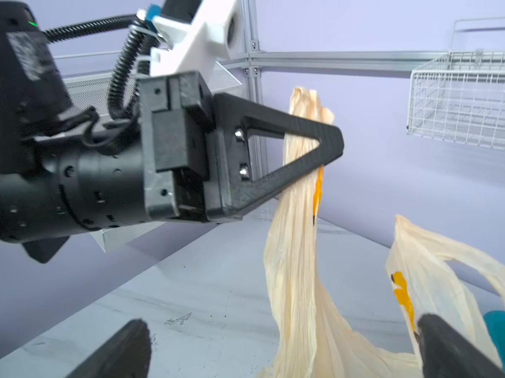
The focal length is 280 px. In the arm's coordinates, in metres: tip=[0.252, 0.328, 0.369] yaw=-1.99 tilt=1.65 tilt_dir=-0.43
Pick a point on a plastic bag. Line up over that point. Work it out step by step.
Plastic bag: pixel (300, 274)
Where the gripper would land: below the picture
Gap right in the picture ≈ 0.012 m
Gap up in the picture ≈ 0.058 m
Picture right, in the arm's axes = (cos(yaw), sin(yaw)) = (cos(-1.99), sin(-1.99)) = (-0.407, -0.913)
Picture up, in the arm's axes = (-sin(yaw), cos(yaw)) = (0.913, -0.407)
Move = gap right × picture right + gap up × picture up = 0.012 × (-0.407, -0.913) + 0.058 × (0.913, -0.407) = (0.048, -0.035) m
Goal = tip + move = (0.252, 0.328) + (0.048, -0.035) = (0.300, 0.293) m
Length of the move = √(0.048² + (-0.035)²) = 0.059 m
Lined up to begin with (within 0.02 m)? 0.059 ≥ 0.02, so no
